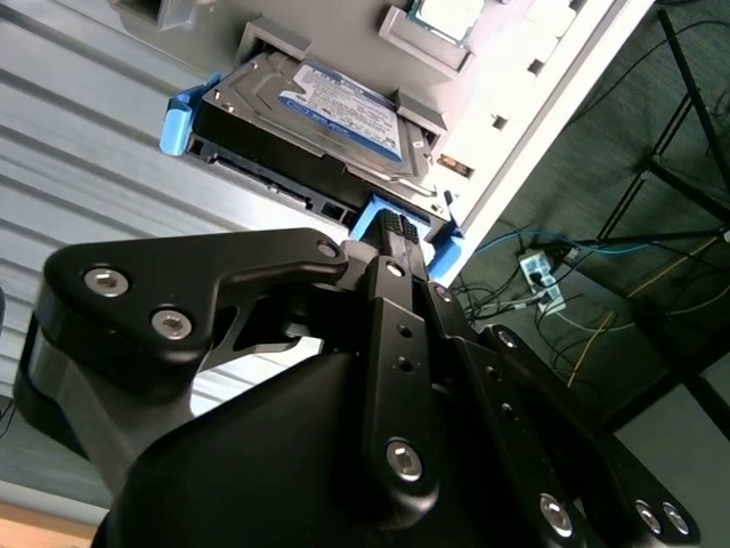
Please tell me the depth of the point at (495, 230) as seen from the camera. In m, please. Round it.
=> I'd estimate 1.27 meters.
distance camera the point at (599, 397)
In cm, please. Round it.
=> I'd say 160 centimeters.
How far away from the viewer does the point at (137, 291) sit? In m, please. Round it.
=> Around 0.07 meters.
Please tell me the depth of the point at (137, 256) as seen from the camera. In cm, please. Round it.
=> 8 centimeters or so.
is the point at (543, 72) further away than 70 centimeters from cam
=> No
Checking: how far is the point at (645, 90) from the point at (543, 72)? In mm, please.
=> ~1003 millimeters
